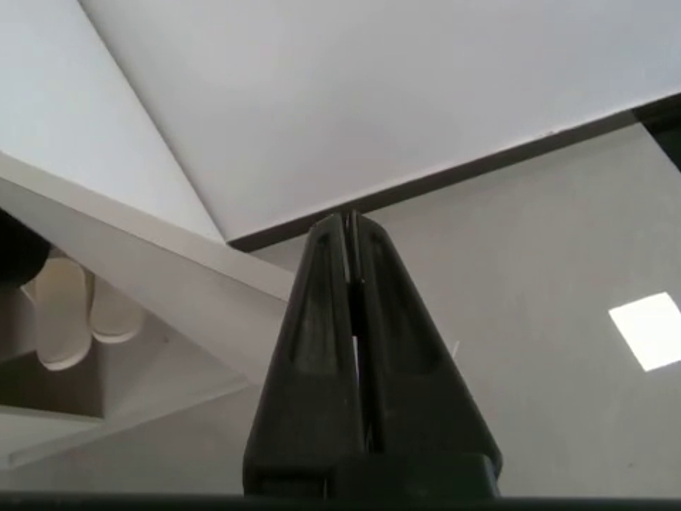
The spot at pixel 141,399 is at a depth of 949 millimeters.
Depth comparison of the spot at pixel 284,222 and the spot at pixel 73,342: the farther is the spot at pixel 284,222.
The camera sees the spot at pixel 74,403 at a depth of 896 millimeters.
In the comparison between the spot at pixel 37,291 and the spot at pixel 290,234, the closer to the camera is the spot at pixel 37,291.
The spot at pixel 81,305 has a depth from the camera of 680 millimeters.
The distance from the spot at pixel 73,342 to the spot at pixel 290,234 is 621 millimeters.
